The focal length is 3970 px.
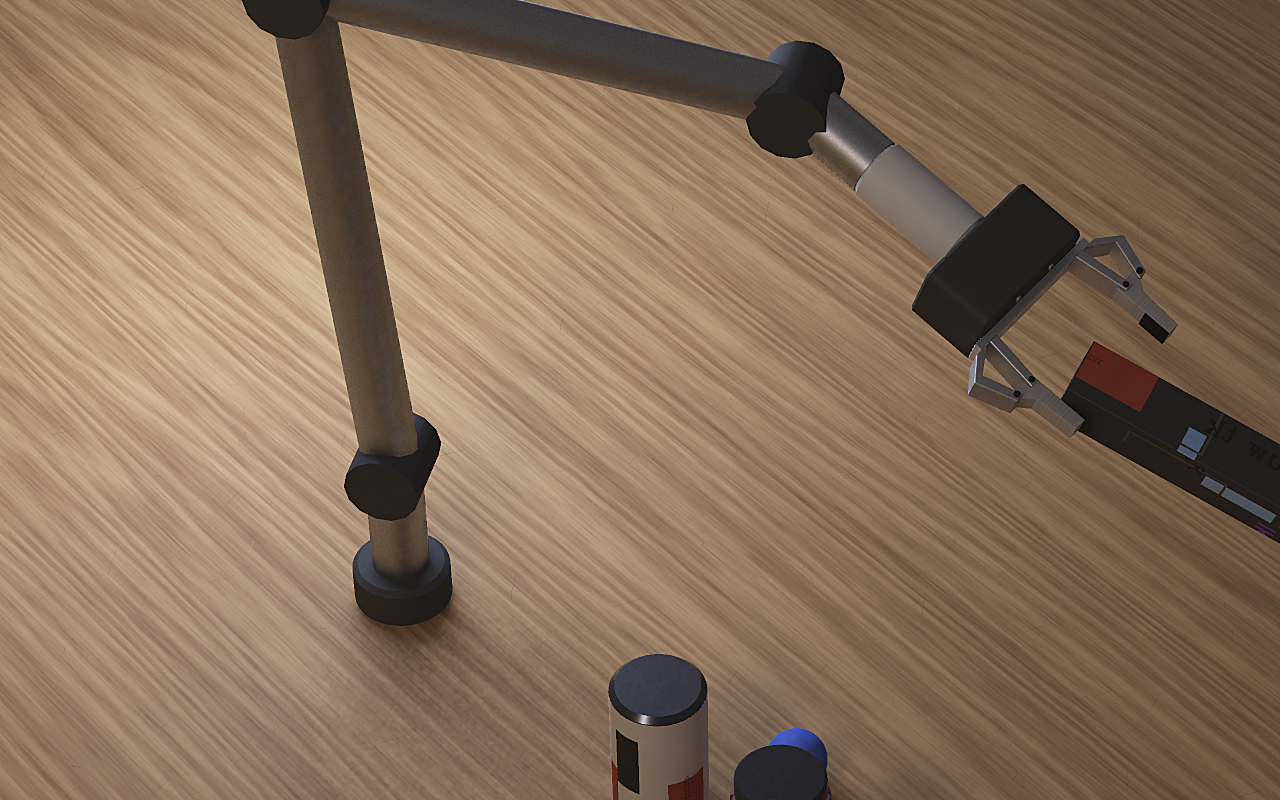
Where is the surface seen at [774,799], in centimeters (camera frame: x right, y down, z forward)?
(8.6, 25.4, 252.8)

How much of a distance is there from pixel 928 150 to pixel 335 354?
53.2cm

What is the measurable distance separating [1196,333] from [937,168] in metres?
0.283

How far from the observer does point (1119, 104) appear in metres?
3.298

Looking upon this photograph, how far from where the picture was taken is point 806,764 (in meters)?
2.550

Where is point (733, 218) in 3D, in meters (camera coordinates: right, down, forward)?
(0.075, -0.146, 3.198)

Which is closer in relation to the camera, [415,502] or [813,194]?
[415,502]

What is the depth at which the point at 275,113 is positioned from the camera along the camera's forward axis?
10.873 feet

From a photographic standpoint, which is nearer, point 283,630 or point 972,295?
point 972,295

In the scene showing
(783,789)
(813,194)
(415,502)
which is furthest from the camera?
(813,194)

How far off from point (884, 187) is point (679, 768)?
41.1 centimetres

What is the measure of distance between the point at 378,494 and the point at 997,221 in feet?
1.620

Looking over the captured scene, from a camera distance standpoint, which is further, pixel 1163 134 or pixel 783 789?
pixel 1163 134

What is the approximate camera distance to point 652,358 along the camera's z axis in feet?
10.079

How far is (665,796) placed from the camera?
2.665m

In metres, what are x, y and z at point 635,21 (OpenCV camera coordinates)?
(-0.004, -0.324, 3.399)

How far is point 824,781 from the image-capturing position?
2.538 meters

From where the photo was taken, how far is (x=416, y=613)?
284.9 cm

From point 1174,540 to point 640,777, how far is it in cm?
48.9

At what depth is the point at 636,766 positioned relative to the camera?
265.1 centimetres

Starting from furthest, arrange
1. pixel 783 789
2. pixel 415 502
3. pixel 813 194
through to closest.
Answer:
1. pixel 813 194
2. pixel 415 502
3. pixel 783 789

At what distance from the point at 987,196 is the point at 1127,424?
2.275 ft

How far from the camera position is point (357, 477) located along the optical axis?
2.773 meters
